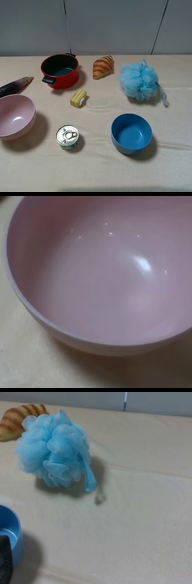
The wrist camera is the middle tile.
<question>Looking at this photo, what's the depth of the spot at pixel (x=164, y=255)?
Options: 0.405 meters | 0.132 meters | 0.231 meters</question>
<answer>0.405 meters</answer>
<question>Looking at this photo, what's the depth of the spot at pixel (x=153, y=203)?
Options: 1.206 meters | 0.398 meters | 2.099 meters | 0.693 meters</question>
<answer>0.398 meters</answer>
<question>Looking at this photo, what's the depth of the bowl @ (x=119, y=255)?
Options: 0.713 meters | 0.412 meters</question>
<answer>0.412 meters</answer>
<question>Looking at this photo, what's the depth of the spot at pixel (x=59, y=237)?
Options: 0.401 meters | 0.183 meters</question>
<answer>0.401 meters</answer>
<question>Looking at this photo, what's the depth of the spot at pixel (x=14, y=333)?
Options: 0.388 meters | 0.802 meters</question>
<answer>0.388 meters</answer>
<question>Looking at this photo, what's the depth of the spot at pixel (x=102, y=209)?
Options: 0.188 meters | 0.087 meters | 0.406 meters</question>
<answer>0.406 meters</answer>
